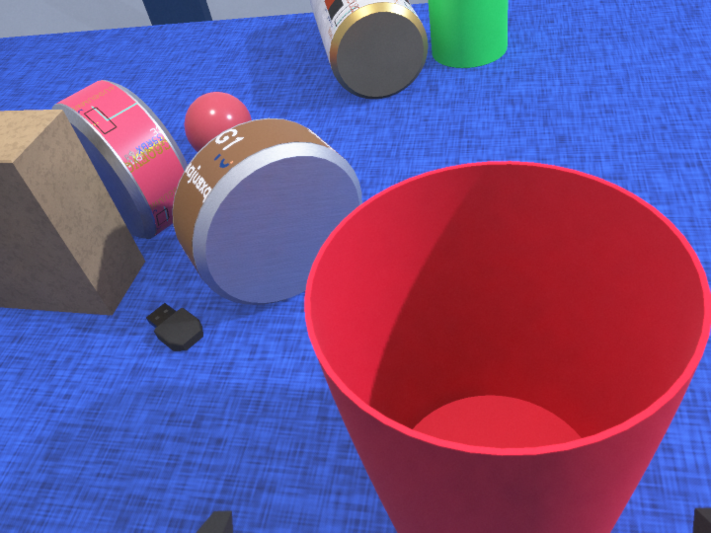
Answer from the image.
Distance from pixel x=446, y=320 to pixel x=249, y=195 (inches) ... 3.9
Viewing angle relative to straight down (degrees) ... 46
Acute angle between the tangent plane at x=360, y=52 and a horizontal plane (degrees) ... 90
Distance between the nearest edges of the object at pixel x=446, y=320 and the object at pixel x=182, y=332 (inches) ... 4.4
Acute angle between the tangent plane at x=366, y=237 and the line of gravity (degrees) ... 2
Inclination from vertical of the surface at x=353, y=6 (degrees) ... 70
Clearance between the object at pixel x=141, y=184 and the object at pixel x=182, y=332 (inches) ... 1.8
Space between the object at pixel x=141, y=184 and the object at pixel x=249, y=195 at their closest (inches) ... 1.5
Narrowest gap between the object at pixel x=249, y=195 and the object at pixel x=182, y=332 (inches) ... 0.8
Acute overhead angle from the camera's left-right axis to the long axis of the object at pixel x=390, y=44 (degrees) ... 80
